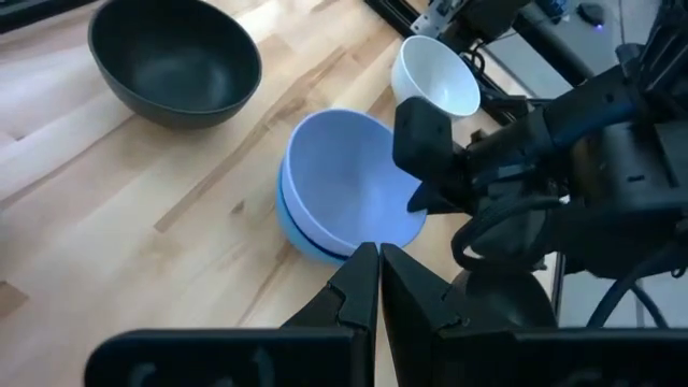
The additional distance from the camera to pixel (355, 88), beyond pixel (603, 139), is 34.1 cm.
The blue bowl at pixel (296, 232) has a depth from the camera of 31.4 cm.
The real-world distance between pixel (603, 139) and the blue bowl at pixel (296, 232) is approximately 23.3 cm.
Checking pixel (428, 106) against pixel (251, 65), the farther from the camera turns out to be pixel (251, 65).
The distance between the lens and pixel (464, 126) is 62.3 cm.
